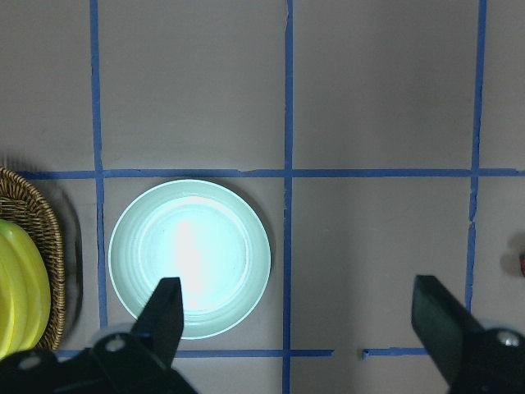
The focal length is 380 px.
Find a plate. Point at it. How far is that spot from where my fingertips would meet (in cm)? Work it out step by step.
Where the fingertips would meet: pixel (296, 288), depth ≈ 15.9 cm
Plate: pixel (190, 230), depth ≈ 48.3 cm
Forward = object depth - fingertip depth = 48.3 - 15.9 = 32.4 cm
Right of the fingertips ≈ -11.0 cm
Down from the fingertips ≈ 0.5 cm
Straight-line distance = √(forward² + right² + down²) = √(32.4² + (-11.0)² + 0.5²) = 34.2 cm
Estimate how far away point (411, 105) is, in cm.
48.3
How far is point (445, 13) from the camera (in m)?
0.474
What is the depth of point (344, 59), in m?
0.477
